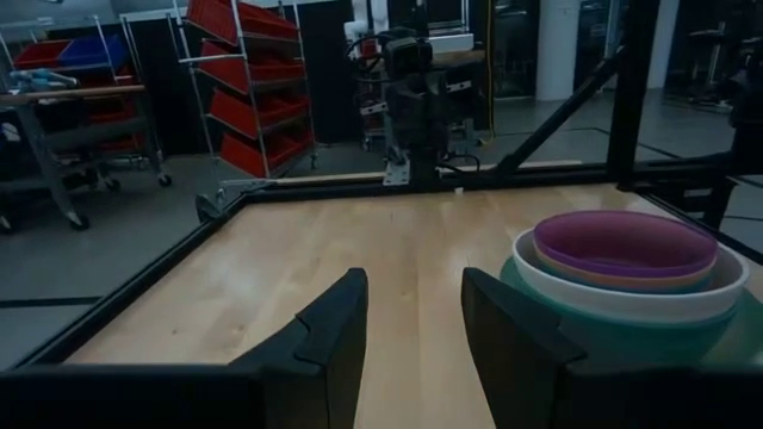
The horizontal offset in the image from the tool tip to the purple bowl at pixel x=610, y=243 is 184 mm to the right.
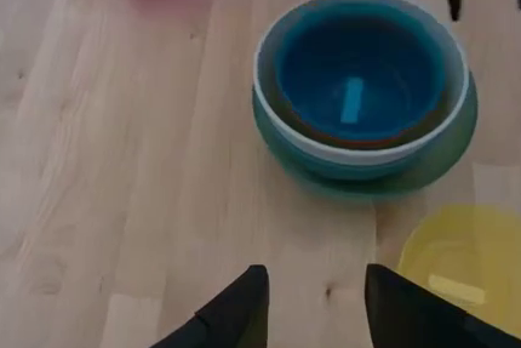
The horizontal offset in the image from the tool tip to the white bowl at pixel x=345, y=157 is 29 mm to the right.
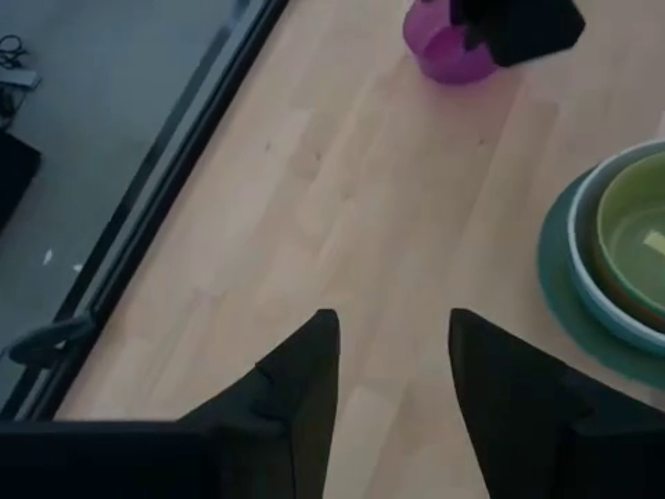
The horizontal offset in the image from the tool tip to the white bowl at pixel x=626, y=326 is 153 mm to the right.
